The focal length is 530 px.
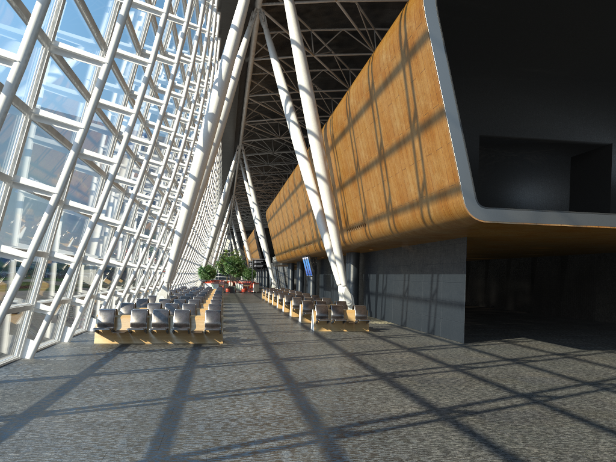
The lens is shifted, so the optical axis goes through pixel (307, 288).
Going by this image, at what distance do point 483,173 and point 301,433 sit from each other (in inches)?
641

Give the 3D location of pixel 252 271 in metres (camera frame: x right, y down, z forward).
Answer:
(-6.24, -1.91, 59.52)

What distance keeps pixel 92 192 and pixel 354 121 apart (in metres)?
8.42

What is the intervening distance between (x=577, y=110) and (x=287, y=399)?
1576 cm

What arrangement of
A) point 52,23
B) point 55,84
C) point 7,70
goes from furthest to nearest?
point 55,84 > point 52,23 > point 7,70

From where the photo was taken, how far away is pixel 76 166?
11449mm

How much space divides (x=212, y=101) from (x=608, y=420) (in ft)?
56.7

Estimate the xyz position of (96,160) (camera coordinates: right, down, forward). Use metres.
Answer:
(-4.43, -2.68, 11.12)

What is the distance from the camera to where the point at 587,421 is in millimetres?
6929

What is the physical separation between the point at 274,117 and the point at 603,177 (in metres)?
38.0

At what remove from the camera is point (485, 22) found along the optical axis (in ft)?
43.6

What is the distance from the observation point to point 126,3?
27.9ft

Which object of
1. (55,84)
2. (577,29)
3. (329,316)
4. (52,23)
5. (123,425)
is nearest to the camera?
(123,425)

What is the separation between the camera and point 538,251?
2190 centimetres

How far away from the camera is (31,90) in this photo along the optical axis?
833 cm

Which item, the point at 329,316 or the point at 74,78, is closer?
the point at 74,78

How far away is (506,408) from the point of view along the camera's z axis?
7.55m

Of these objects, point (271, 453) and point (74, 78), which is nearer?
point (271, 453)

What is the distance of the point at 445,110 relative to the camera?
36.2 feet

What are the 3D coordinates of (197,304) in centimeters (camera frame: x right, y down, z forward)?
(-416, 58, 1989)

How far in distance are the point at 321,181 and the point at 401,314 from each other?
6151 mm

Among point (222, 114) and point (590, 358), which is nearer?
point (590, 358)

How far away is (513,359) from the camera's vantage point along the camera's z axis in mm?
12282
